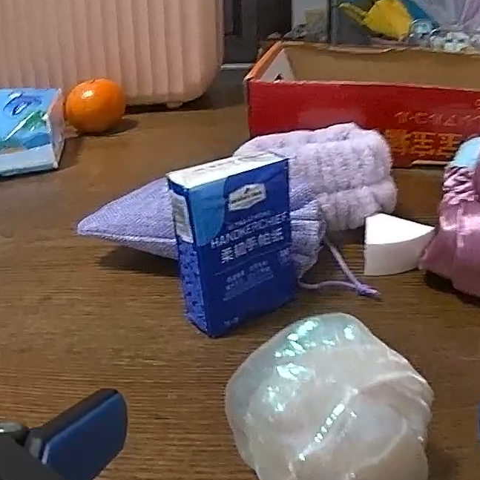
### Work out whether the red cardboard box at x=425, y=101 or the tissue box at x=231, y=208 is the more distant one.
the red cardboard box

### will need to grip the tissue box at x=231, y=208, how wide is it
roughly 53mm

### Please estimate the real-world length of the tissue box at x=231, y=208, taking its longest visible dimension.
roughly 76mm

